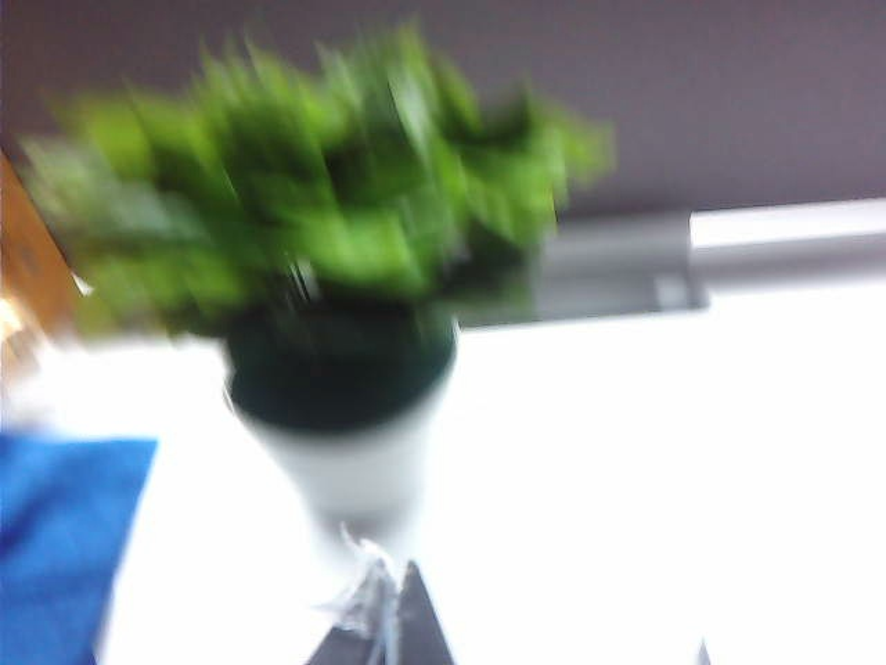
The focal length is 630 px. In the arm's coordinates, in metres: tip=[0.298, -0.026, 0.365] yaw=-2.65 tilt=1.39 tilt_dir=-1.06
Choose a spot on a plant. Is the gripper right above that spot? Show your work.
Plant: at (357, 187)
Going straight down, the gripper lands: below the picture
Gap right in the picture ~ -0.040 m
Gap up in the picture ~ 0.204 m
Picture right, in the arm's axes = (cos(yaw), sin(yaw)) = (cos(-2.65), sin(-2.65)) = (-0.882, -0.472)
Picture up, in the arm's axes = (-sin(yaw), cos(yaw)) = (0.472, -0.882)
Move = gap right * picture right + gap up * picture up = -0.040 * (-0.882, -0.472) + 0.204 * (0.472, -0.882) = (0.132, -0.161) m
Goal = tip + move = (0.298, -0.026) + (0.132, -0.161) = (0.430, -0.187) m
Distance to move = sqrt(0.132**2 + (-0.161)**2) = 0.208 m
Lined up (within 0.02 m)? 0.208 >= 0.02, so no
